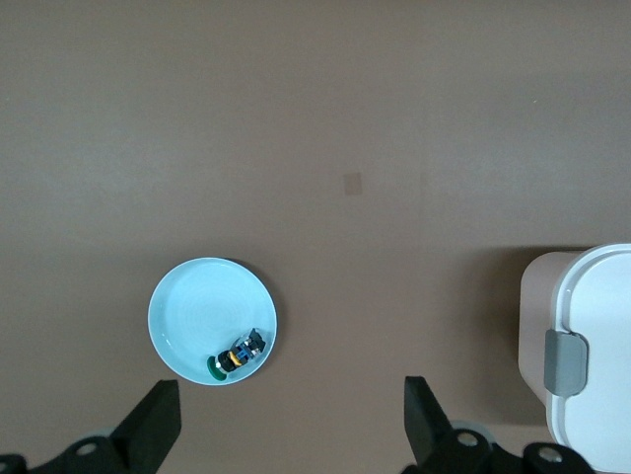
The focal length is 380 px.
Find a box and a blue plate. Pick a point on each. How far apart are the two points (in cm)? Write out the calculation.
Box: pixel (586, 346), depth ~ 37.6 cm
Blue plate: pixel (213, 319), depth ~ 55.2 cm
Difference in the image plane ~ 41.8 cm
Depth difference = 55.2 - 37.6 = 17.6 cm
Distance = sqrt(difference in the image plane**2 + depth difference**2) = sqrt(41.8**2 + 17.6**2) = 45.4 cm
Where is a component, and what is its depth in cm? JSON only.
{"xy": [238, 355], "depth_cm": 51.7}
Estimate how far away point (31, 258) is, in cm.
56.3
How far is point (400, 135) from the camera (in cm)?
51.7
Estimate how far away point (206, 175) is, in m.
0.537
